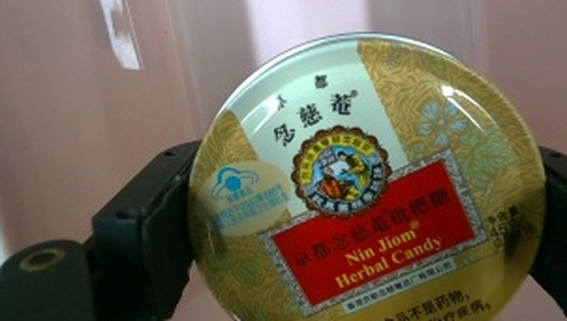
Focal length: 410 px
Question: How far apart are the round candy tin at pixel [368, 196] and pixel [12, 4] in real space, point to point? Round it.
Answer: 0.21 m

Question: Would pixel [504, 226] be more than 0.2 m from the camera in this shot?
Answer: no

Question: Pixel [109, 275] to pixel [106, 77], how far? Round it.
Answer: 0.16 m

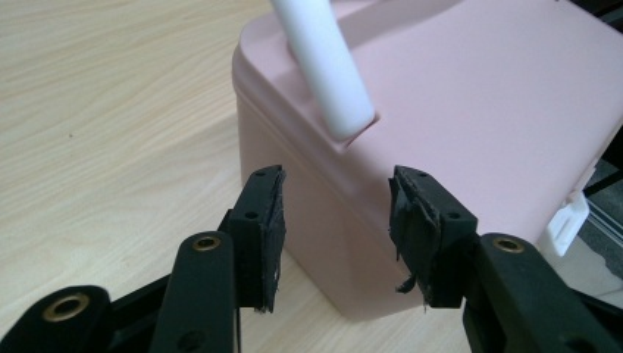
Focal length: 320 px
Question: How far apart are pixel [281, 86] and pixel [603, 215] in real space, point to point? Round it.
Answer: 1.45 m

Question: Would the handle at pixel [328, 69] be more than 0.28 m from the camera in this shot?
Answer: no

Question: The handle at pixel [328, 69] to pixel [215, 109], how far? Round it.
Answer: 0.21 m

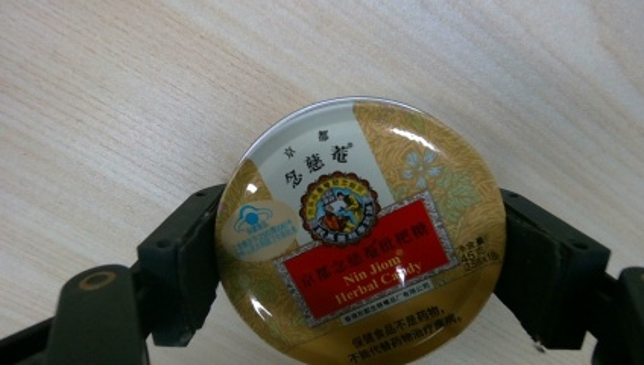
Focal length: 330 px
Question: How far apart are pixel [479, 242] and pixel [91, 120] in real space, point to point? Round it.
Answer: 0.11 m

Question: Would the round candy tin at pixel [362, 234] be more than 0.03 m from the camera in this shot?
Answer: yes

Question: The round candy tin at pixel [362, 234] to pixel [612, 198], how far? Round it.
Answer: 0.09 m

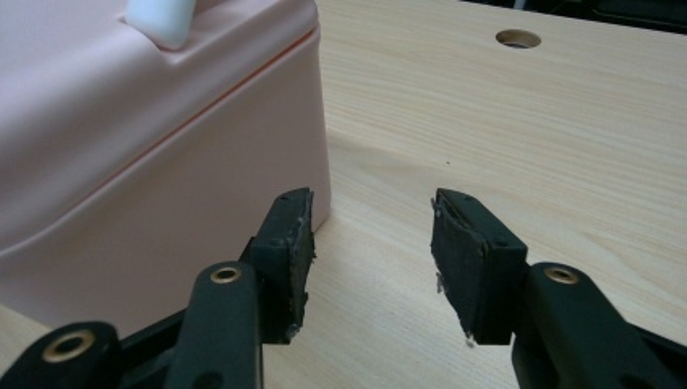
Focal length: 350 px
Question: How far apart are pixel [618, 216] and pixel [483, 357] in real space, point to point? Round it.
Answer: 0.14 m

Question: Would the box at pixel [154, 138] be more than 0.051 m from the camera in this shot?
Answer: yes

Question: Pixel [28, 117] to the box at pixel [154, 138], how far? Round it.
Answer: 0.03 m

